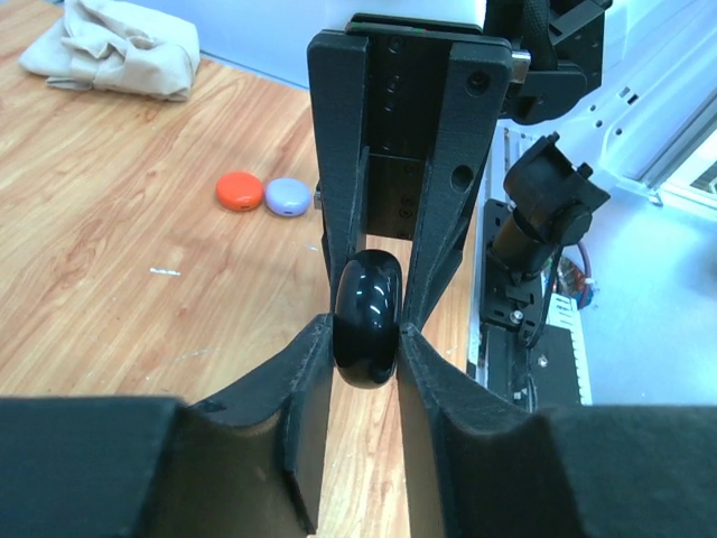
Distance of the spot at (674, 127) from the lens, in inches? Estimated at 26.1 in.
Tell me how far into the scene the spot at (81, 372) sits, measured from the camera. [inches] Roughly 12.8 in.
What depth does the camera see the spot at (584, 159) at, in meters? Depth: 0.386 m.
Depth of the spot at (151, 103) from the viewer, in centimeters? Looks like 54.3 cm.
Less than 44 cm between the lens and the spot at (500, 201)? no
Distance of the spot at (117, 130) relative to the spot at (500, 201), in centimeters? Around 47.5 cm.
